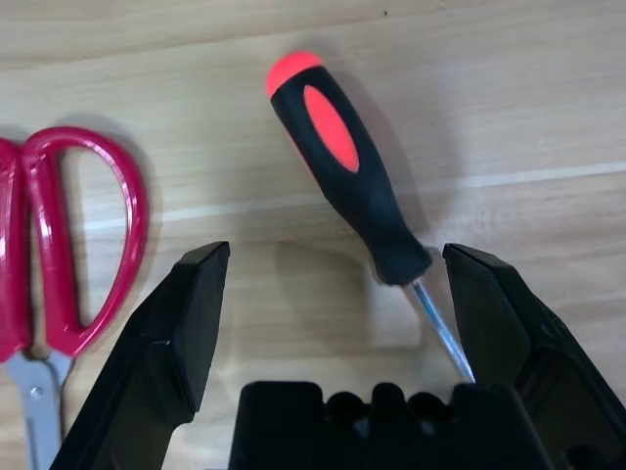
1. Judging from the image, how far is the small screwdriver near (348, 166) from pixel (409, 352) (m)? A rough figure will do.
0.07 metres
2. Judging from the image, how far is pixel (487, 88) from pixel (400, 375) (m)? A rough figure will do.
0.11 metres
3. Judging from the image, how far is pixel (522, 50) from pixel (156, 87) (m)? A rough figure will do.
0.14 metres
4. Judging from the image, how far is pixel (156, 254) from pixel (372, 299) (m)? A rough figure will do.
0.08 metres
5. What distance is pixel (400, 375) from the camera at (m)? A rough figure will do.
0.14 metres
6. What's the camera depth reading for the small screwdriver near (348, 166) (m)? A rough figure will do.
0.12 metres
